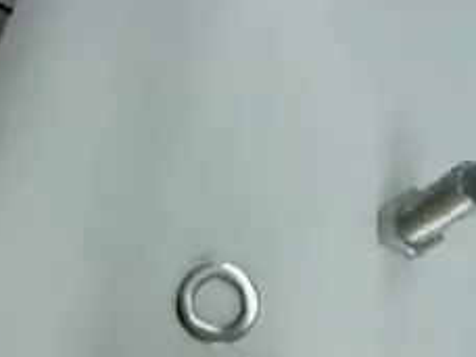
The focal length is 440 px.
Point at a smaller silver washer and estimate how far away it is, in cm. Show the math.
Pixel: (224, 272)
Edges: (178, 301), (257, 301)
Apparent size = 257 - 178 = 79 px
True size ≈ 3.4 cm
Distance = focal length · true size / apparent size = 440 · 3.4 / 79 = 18.9 cm
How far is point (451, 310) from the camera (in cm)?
18.9
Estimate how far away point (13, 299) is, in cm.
18.9
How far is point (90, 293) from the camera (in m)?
0.19
